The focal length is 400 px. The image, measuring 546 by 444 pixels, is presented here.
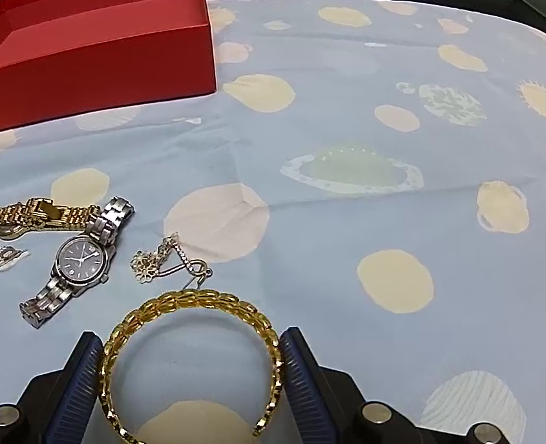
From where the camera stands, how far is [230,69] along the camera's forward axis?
0.27 meters

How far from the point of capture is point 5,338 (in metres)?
0.13

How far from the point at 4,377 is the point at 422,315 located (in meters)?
0.17

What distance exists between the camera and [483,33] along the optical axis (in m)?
0.36

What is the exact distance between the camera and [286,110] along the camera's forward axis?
0.24 meters

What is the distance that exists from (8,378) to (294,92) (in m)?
0.23

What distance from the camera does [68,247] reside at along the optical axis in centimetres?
16.0

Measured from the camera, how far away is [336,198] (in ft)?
0.63

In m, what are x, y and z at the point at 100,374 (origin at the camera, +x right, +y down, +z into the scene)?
(-0.051, 0.047, 0.107)

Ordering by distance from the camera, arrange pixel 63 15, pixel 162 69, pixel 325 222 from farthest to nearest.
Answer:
pixel 63 15 → pixel 162 69 → pixel 325 222

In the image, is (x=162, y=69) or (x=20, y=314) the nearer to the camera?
(x=20, y=314)

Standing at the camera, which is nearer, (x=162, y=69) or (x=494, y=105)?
(x=162, y=69)

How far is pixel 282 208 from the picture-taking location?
185 mm

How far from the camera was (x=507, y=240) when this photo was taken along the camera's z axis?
0.586ft

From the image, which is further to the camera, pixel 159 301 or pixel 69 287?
pixel 69 287

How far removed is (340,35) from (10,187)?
284mm

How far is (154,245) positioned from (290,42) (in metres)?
0.22

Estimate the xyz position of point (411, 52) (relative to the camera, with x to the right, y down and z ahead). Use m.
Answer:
(0.125, -0.142, 0.305)

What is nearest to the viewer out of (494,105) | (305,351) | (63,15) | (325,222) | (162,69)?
(305,351)

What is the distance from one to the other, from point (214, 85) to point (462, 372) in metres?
0.21

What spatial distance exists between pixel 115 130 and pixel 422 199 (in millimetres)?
178

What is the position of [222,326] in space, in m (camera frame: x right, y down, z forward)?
(-0.018, 0.040, 0.147)

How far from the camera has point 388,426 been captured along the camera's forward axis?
73mm
